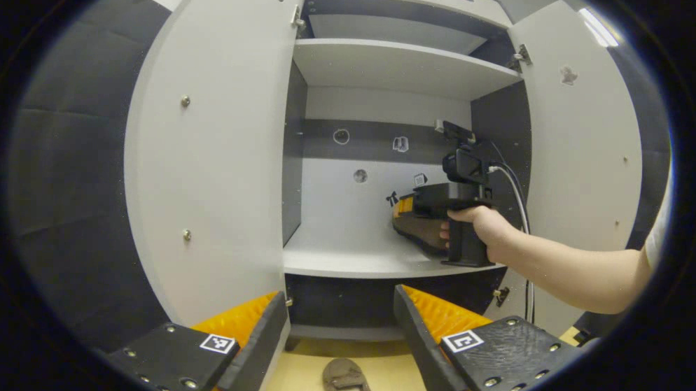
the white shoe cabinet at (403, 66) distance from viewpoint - 15.5 inches.
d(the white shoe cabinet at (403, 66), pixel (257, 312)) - 20.4 inches.
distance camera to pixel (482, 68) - 13.3 inches.
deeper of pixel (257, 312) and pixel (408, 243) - Pixel (408, 243).
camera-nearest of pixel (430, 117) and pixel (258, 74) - Pixel (258, 74).
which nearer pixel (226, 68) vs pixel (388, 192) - Pixel (226, 68).
